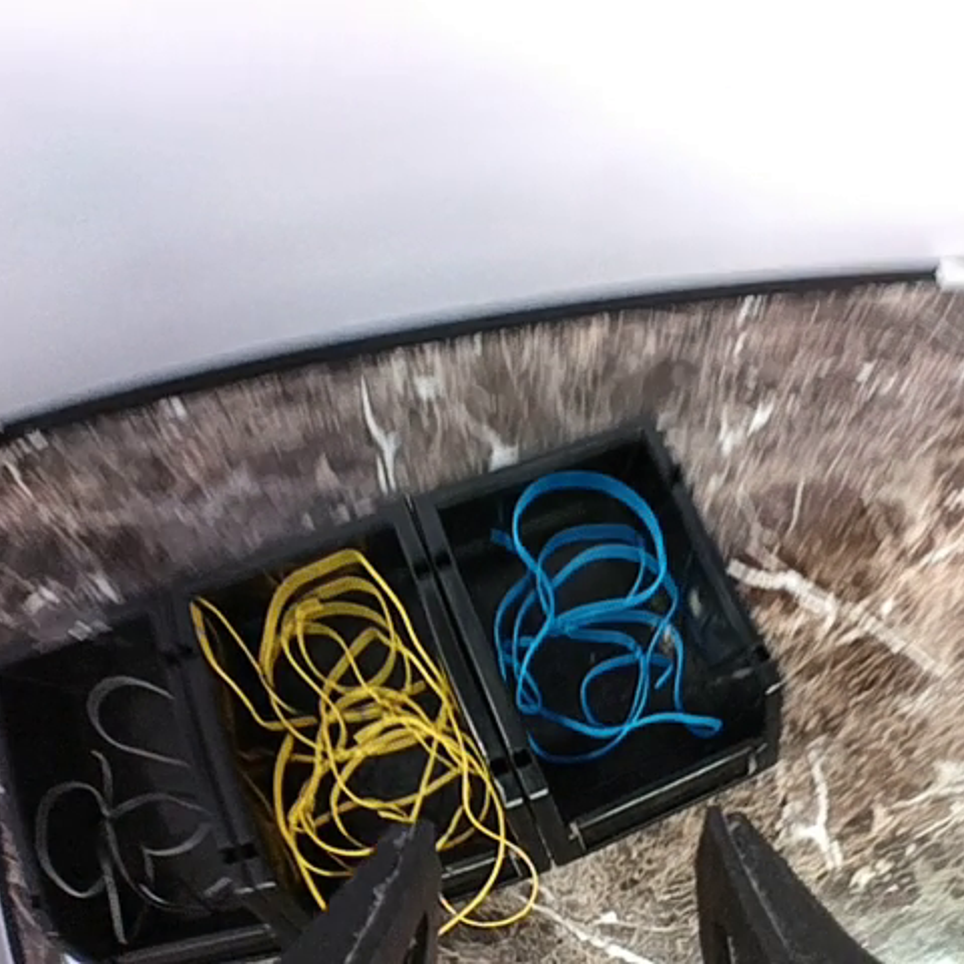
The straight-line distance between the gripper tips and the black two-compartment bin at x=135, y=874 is three hundred twenty-eight millimetres.
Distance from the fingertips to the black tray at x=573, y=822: two hundred twelve millimetres.
